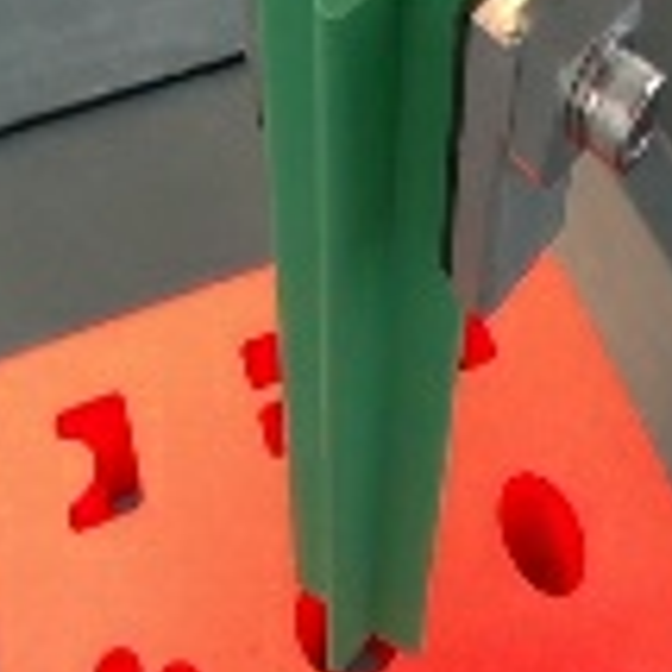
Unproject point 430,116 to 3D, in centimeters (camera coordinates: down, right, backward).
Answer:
(-2.2, 1.3, -13.1)

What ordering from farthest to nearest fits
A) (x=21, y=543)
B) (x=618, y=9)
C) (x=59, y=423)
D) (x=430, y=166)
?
(x=59, y=423) → (x=21, y=543) → (x=430, y=166) → (x=618, y=9)

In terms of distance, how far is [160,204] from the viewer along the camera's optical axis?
0.475 metres

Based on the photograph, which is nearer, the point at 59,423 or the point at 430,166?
the point at 430,166

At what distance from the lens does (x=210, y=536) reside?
33.0 centimetres

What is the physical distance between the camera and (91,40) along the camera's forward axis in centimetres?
50.5

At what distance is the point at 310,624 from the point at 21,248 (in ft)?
0.714

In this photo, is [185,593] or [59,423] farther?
[59,423]

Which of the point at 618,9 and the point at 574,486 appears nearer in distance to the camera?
the point at 618,9

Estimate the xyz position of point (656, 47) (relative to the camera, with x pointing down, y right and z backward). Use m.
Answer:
(-0.109, 0.162, -0.493)

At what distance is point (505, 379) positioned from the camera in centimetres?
35.9

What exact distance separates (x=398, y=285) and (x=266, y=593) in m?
0.179

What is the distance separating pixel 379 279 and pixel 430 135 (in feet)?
0.081

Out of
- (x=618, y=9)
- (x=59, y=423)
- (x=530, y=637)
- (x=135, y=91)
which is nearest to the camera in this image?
(x=618, y=9)

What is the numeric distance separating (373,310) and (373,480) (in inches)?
1.56

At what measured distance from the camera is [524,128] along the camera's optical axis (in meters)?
0.112

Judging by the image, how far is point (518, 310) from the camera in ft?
1.229

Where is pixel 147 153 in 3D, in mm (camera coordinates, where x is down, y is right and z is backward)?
(-68, -94, -492)

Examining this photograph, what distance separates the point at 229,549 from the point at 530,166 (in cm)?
23.1

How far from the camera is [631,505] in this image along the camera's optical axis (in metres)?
0.331

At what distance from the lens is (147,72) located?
1.681 ft

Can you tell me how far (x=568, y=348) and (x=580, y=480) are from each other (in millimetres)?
45

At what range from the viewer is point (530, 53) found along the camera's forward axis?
0.106 meters
